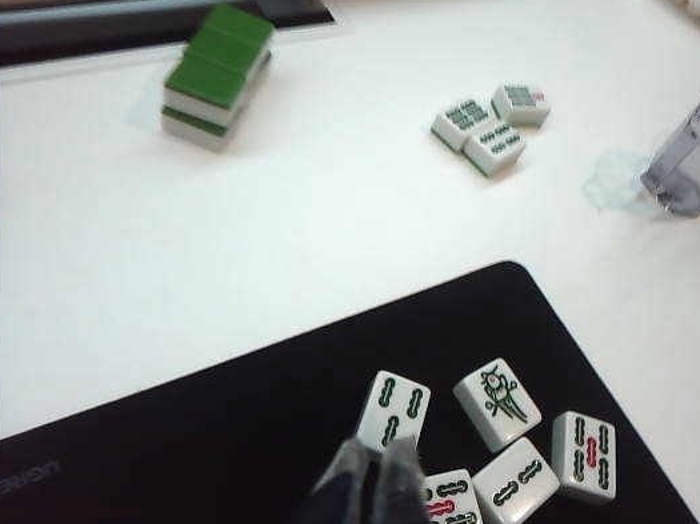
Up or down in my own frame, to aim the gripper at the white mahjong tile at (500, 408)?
down
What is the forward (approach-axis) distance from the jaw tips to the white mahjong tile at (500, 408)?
about 19.5cm
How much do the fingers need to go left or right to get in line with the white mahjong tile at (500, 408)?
4.8cm to the right
